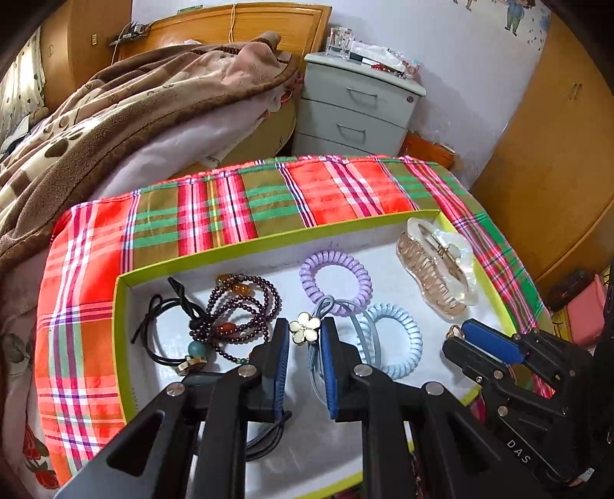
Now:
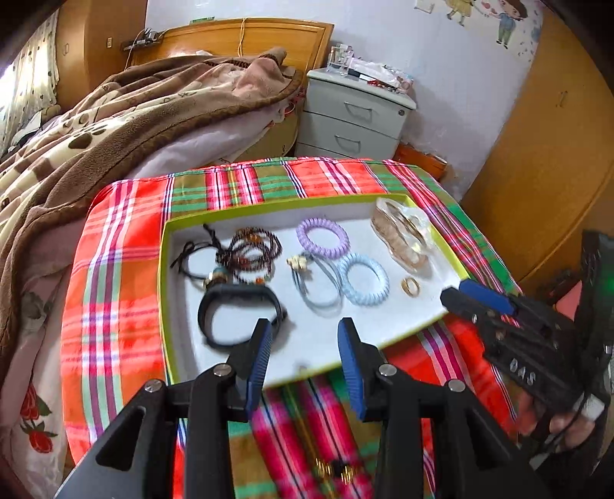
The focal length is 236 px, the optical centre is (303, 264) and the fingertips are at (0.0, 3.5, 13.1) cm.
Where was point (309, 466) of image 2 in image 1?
out of view
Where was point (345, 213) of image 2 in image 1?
[364, 240]
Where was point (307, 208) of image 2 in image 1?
[313, 240]
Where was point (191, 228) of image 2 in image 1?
[154, 281]
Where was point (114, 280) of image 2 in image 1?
[76, 347]
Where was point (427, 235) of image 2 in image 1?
[470, 273]
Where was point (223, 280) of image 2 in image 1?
[202, 365]
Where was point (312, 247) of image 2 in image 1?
[323, 299]
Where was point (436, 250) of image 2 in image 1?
[479, 292]
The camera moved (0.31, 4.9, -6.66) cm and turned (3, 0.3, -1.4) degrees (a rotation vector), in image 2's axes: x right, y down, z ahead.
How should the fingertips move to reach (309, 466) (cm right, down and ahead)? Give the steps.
In image 1: out of view, so can't triangulate
Depth ≈ 12.0 cm
Right of the camera ≈ 0.4 cm
Down from the camera ≈ 14.1 cm
Offset = (right, down, depth) - fingertips = (0.4, 14.1, 12.0) - (0.0, 3.5, 13.1) = (0.4, 10.6, -1.1) cm
Would the fingertips close on that exact spot? no
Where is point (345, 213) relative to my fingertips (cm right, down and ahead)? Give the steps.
In image 1: (364, 240)
Lens distortion: small
Corrected for the turn = (364, 240) rotated by (-3, -0.3, 1.4) degrees = (363, 254)
Shift in y = 254 - 213 = 41 px
Pixels from centre = 254 - 264 = -10 px
Depth = (focal length · move down - pixels from centre · move ahead) / shift = (236 · 4.9 - (-10) · (-6.66)) / 41 = (1156.4 - 66.6) / 41 = 1089.8 / 41 = 26.6 cm
Right of the camera ≈ 4.9 cm
Down from the camera ≈ -5.8 cm
Offset = (right, down, depth) - fingertips = (4.9, -5.8, 26.6) - (0.0, 3.5, 13.1) = (4.9, -9.3, 13.5) cm
Would the fingertips close on that exact spot? no
